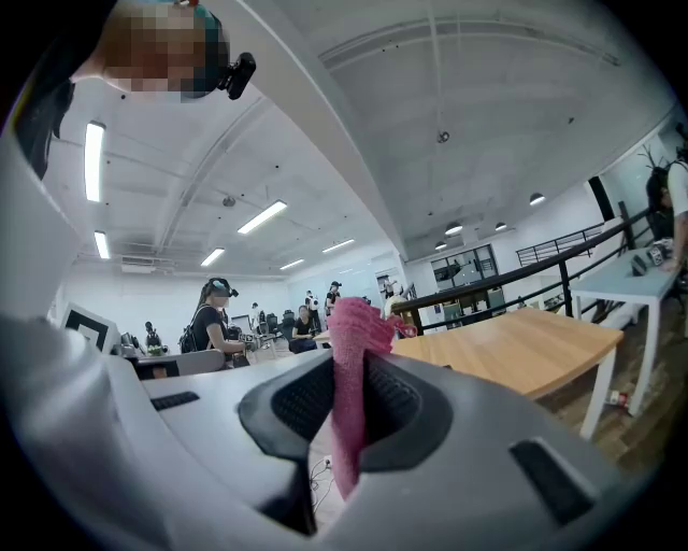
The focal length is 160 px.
> Tell me the distance from the viewpoint to pixel (259, 248). Use m. Round it. Number only.
5.2
> Please report the distance between the lens and the pink cloth. Use m. Round it. Number only.
0.1
